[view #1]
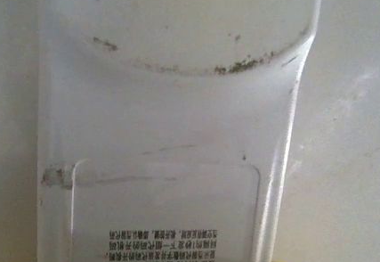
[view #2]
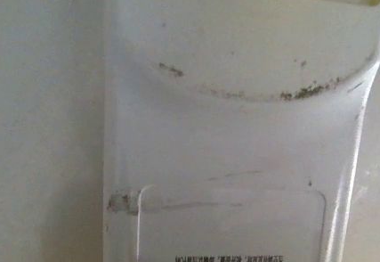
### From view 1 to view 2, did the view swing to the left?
yes

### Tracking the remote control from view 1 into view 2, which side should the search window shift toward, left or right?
right

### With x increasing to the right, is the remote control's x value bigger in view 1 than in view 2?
no

